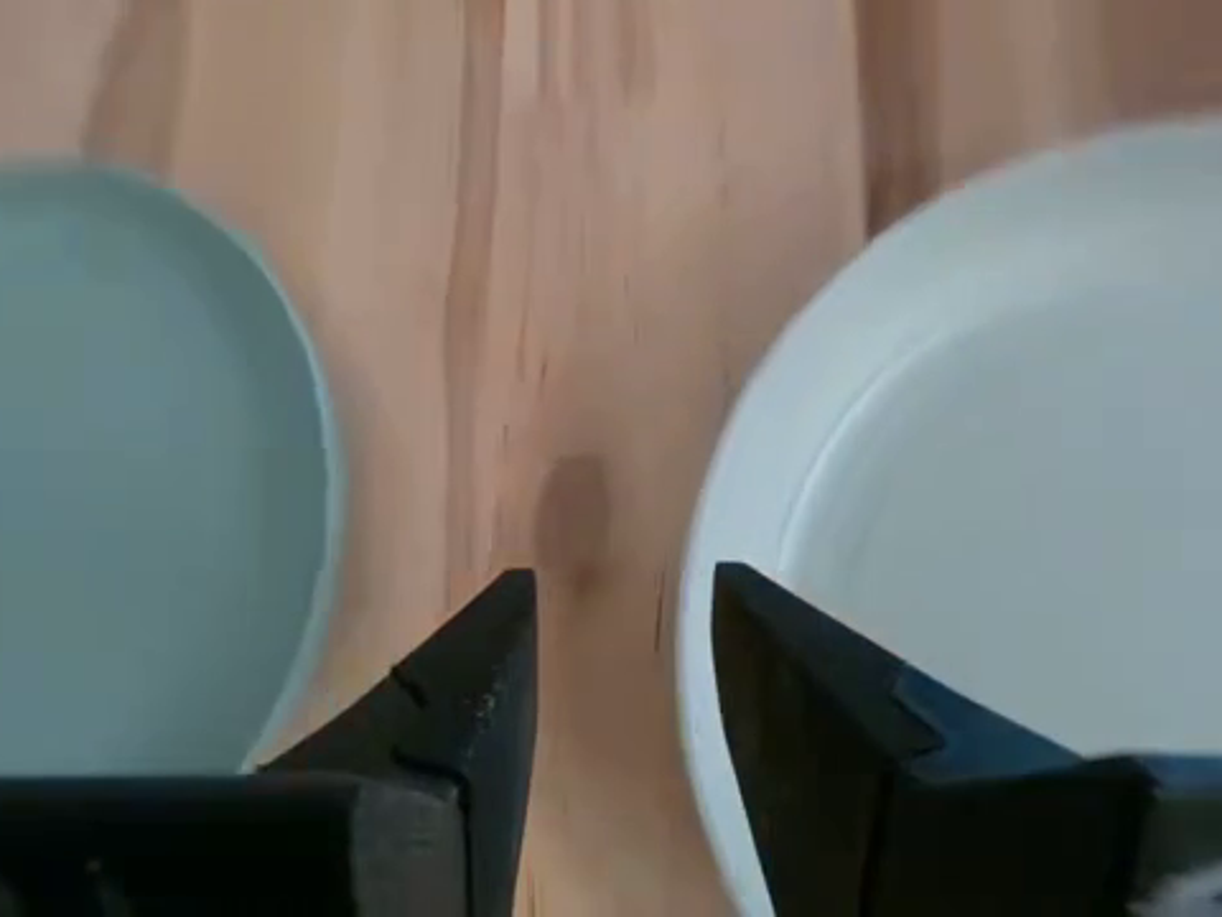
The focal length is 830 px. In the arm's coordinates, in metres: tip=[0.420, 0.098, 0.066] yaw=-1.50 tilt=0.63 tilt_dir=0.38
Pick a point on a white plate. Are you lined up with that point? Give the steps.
White plate: at (1027, 472)
Where the gripper would land if lowered straight down: (669, 624)
Gap right in the picture ≈ 0.075 m
Gap up in the picture ≈ 0.031 m
Picture right, in the arm's axes = (cos(yaw), sin(yaw)) = (cos(-1.50), sin(-1.50)) = (0.071, -0.997)
Picture up, in the arm's axes = (-sin(yaw), cos(yaw)) = (0.997, 0.071)
Move = gap right · picture right + gap up · picture up = 0.075 · (0.071, -0.997) + 0.031 · (0.997, 0.071) = (0.036, -0.073) m
Goal = tip + move = (0.420, 0.098) + (0.036, -0.073) = (0.456, 0.025) m
Length of the move = √(0.036² + (-0.073)²) = 0.081 m
Lined up (within 0.02 m)? 0.081 ≥ 0.02, so no
